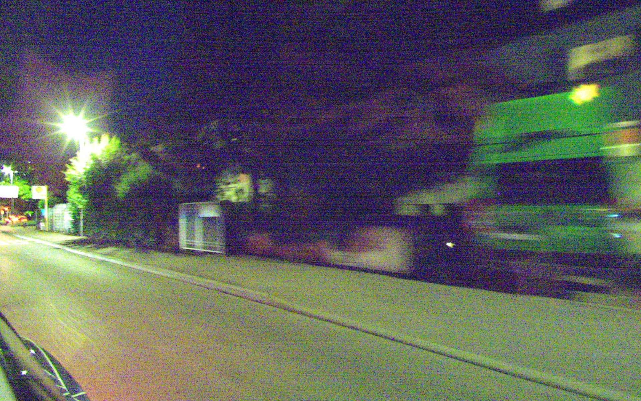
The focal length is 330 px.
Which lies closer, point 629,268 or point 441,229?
point 629,268

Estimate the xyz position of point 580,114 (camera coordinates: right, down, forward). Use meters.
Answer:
(3.96, -1.23, 4.98)

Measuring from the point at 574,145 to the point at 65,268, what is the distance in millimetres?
11948

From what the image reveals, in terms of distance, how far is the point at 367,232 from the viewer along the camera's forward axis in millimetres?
7331

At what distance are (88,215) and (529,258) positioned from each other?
20382mm

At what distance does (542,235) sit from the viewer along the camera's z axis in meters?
5.08

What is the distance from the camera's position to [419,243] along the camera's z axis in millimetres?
7124

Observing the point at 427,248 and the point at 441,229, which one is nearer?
the point at 427,248

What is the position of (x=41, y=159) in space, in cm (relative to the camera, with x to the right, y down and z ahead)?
(-4099, -583, 4986)

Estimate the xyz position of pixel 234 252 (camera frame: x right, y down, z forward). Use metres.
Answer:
(-2.44, 1.55, 10.04)

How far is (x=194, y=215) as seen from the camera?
1274cm

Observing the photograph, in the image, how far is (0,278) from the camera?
7673 mm

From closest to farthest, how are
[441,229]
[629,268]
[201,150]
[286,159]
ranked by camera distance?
[629,268]
[441,229]
[286,159]
[201,150]

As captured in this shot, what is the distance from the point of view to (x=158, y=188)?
1361 cm

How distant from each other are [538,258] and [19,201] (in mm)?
53752

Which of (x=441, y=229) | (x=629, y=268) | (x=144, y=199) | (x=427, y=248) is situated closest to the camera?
(x=629, y=268)

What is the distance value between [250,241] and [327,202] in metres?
2.89

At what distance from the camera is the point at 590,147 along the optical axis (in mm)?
4835

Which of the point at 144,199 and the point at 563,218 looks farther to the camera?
the point at 144,199

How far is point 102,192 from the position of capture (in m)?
16.7

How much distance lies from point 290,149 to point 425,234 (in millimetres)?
4991

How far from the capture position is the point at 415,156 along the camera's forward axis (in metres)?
7.47

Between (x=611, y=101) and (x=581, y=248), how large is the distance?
210cm
